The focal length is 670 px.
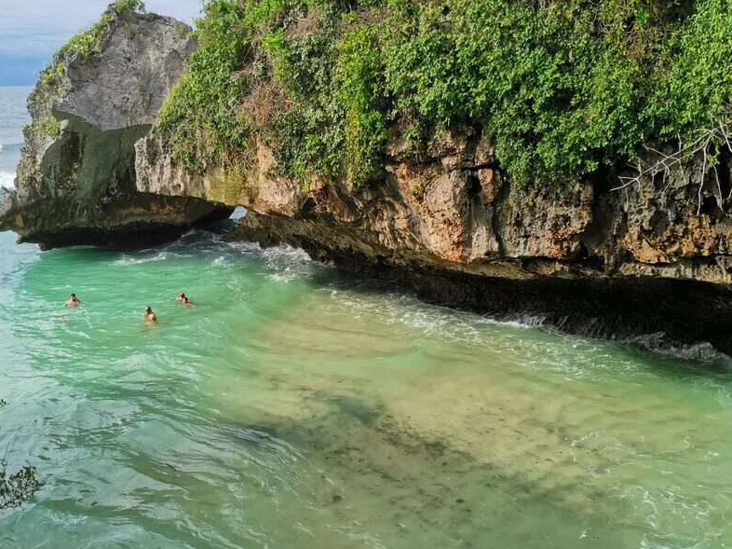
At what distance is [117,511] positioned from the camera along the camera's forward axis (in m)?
9.46

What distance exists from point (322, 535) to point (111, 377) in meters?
6.87

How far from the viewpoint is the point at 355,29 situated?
14.9 meters

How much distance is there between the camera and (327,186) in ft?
52.1

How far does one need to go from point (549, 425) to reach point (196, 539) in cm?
576

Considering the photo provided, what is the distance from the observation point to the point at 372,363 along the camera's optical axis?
13610 mm

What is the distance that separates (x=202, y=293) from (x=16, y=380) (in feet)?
19.4

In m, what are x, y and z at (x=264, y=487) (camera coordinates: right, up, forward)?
(-1.49, -3.11, 9.87)

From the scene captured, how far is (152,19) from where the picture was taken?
2238 cm

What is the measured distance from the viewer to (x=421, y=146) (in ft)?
45.2

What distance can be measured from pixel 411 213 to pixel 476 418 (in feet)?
16.8

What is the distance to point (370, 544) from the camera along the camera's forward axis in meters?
8.65

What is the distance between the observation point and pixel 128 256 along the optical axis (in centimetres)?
2354

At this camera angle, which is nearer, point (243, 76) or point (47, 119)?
point (243, 76)

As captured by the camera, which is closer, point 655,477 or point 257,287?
point 655,477

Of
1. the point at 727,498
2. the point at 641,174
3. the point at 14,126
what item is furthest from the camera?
the point at 14,126

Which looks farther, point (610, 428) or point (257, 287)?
point (257, 287)

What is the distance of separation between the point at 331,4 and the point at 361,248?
627 cm

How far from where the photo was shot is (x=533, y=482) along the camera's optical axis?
9804mm

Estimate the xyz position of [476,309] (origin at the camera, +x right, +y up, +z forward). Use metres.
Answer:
(2.58, -0.83, 16.24)

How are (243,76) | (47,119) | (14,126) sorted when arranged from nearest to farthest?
(243,76), (47,119), (14,126)

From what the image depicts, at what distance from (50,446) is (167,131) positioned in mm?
11201

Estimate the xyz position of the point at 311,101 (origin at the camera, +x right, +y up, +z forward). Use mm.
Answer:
(-1299, 4083, 15727)
